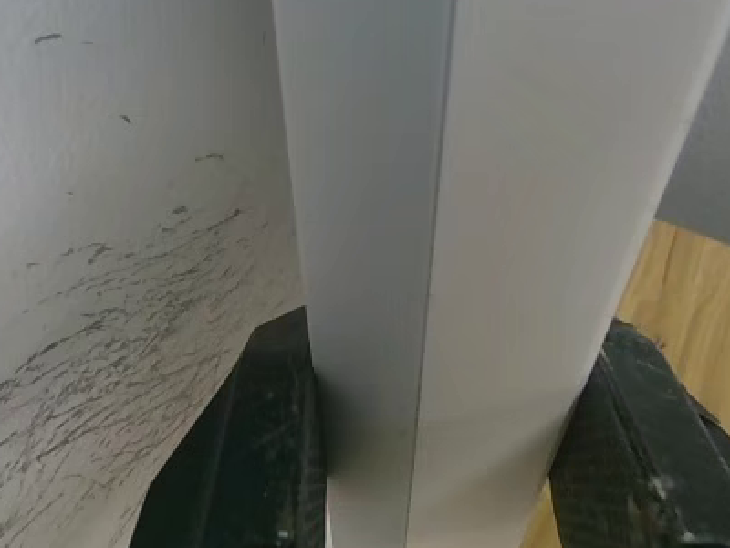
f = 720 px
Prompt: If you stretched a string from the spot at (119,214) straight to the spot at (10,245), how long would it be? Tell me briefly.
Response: About 0.014 metres apart.

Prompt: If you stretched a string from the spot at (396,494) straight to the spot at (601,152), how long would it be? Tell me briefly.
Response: About 0.047 metres apart.

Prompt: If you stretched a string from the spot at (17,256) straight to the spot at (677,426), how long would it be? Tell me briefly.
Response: About 0.070 metres apart.

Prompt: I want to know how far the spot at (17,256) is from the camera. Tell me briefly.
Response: 0.078 metres from the camera.

